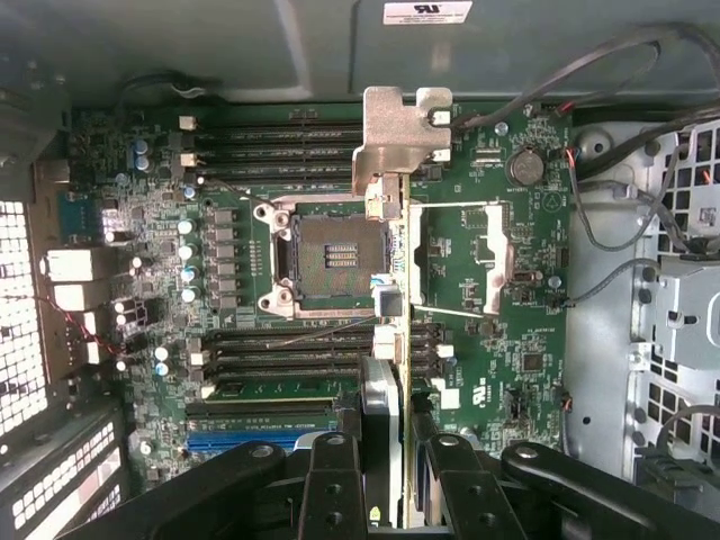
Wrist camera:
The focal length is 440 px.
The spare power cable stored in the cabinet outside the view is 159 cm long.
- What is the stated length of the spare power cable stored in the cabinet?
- The spare power cable is 159 cm long.
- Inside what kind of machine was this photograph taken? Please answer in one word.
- Computer
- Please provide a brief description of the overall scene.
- The photograph looks into an open metal case containing a circuit board with slots, connectors and assorted electronic components. A black gripper at the bottom edge holds an upright card with a metal bracket at its far end. Dark cables run along the right side of the case.
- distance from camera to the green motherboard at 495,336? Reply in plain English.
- The green motherboard at 495,336 sits about 0.283 m away.
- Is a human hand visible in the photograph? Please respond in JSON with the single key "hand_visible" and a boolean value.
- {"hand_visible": false}
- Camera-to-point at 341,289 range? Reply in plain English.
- Roughly 0.274 m from the viewpoint.
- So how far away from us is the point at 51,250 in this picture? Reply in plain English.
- Its depth is about 0.243 m.
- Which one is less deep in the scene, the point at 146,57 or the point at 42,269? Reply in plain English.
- The point at 146,57 is closer to the camera.
